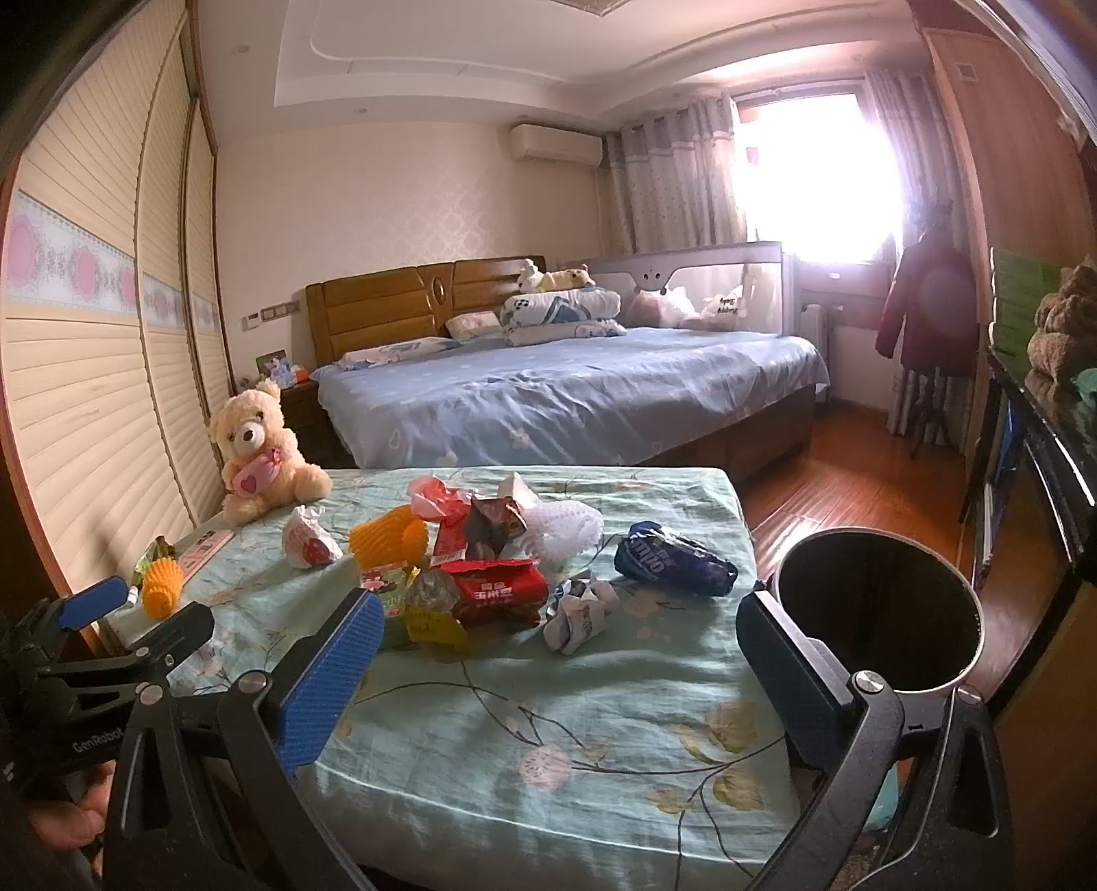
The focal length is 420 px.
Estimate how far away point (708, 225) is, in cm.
249.5
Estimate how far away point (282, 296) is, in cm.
208.6
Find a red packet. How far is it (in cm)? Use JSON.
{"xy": [504, 590], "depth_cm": 30.7}
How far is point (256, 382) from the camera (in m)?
2.05
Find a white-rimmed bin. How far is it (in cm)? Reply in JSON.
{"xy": [882, 617], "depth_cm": 30.8}
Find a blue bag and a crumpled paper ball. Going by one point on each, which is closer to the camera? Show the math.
Blue bag: pixel (672, 559), depth ≈ 33.5 cm
Crumpled paper ball: pixel (576, 614), depth ≈ 28.4 cm
Comparison: 28.4 < 33.5
Answer: crumpled paper ball
